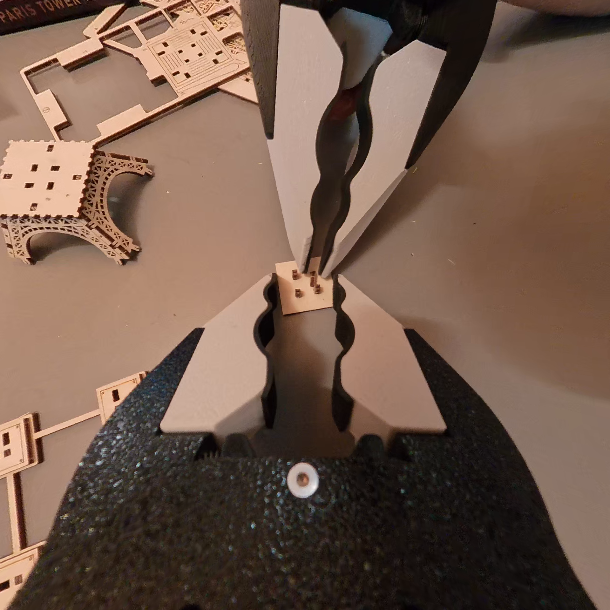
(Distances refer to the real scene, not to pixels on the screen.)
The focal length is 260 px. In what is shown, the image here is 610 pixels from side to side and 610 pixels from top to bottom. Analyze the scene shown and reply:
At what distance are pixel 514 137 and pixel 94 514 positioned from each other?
0.910ft

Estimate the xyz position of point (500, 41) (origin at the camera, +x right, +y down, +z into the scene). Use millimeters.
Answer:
(155, -210, 204)

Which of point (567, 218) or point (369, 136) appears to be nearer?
point (369, 136)

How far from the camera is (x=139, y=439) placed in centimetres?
6.0

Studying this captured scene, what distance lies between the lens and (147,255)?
6.20 inches

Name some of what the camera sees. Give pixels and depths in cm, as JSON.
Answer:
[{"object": "small square wooden plate", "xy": [307, 301], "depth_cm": 15.0}]

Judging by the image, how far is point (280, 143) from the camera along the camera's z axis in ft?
0.355

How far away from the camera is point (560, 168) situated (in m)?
0.174

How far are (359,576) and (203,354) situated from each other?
0.066 meters

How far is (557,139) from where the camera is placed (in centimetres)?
17.9

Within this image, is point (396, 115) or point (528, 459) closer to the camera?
point (396, 115)

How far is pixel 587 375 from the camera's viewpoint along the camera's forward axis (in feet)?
0.462

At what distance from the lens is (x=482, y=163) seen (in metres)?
0.175

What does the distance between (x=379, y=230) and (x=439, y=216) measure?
0.133 ft

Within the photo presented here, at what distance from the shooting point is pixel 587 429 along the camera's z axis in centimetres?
13.4

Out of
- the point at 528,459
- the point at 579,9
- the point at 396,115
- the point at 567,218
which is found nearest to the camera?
the point at 396,115

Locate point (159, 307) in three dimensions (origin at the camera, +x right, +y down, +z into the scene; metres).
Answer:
(-0.085, 0.001, 0.150)

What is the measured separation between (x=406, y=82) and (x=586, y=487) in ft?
0.679
